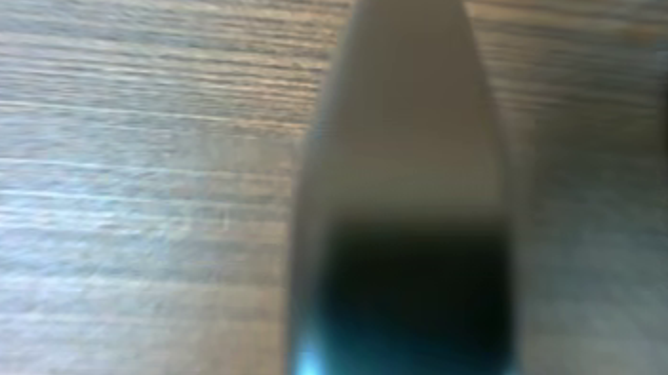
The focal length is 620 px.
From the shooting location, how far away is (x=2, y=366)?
193mm

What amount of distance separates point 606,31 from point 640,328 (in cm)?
9.3

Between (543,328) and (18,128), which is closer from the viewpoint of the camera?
(18,128)

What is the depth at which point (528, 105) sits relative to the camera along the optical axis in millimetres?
145

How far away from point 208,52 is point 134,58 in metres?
0.017

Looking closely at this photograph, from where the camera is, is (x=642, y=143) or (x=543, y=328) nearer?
(x=642, y=143)

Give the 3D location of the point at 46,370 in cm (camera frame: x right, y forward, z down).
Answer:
(-8.2, 19.3, 5.2)

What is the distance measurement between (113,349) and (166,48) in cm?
9.2

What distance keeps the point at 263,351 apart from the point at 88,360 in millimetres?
50

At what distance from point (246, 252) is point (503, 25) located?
8.9 cm

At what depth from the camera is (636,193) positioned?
155 millimetres

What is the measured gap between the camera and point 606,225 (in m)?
0.160

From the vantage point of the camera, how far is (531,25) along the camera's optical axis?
5.37 inches

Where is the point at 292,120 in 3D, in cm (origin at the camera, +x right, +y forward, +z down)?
(-1.0, 15.1, -1.6)

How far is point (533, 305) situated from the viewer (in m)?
0.174

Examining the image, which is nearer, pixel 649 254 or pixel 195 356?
pixel 649 254

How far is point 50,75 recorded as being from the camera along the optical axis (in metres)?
0.150

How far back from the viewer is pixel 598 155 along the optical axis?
15.1 centimetres

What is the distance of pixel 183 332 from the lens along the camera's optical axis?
7.25 inches

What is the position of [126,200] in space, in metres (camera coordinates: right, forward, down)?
(-0.052, 0.165, 0.003)

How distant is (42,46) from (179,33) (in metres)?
0.031
